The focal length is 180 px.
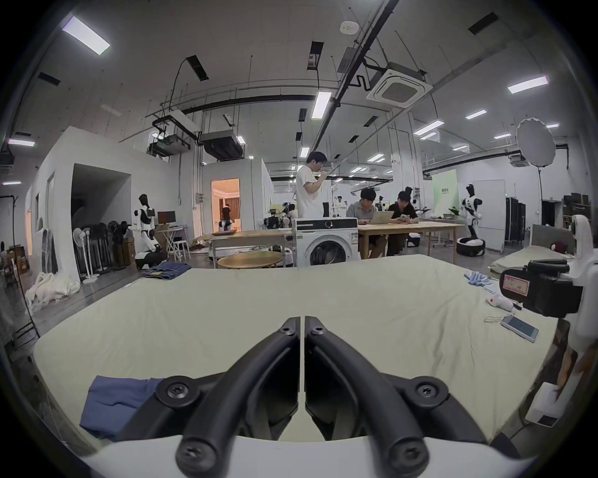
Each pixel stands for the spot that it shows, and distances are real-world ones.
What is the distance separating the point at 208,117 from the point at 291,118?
357.0 centimetres

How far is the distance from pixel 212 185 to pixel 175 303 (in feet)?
21.134

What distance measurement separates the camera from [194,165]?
514.1 cm

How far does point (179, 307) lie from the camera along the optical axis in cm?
53.6

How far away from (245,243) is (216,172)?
18.408 ft

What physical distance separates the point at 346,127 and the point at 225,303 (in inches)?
365.04

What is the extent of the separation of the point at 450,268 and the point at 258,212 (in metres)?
6.090

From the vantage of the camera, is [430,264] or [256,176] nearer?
[430,264]

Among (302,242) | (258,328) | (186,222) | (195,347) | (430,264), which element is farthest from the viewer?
(186,222)

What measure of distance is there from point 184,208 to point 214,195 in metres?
1.418

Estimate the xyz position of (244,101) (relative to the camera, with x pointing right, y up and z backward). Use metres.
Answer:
(-1.282, 3.231, -3.195)

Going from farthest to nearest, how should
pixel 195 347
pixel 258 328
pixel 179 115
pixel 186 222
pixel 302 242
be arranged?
pixel 186 222, pixel 179 115, pixel 302 242, pixel 258 328, pixel 195 347

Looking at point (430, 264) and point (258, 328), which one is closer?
point (258, 328)

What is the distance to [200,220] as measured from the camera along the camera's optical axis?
5.770m

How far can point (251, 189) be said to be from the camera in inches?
242.05

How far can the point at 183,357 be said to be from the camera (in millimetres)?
305

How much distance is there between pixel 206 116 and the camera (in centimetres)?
495.9

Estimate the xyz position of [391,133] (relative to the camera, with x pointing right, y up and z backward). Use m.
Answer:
(3.781, 4.357, -5.821)

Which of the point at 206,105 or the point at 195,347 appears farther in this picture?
the point at 206,105

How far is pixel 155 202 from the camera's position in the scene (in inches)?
161.40

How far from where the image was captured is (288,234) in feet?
5.381

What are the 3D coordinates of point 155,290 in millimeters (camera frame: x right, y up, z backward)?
(-695, -248, -650)

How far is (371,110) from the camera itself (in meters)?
5.630
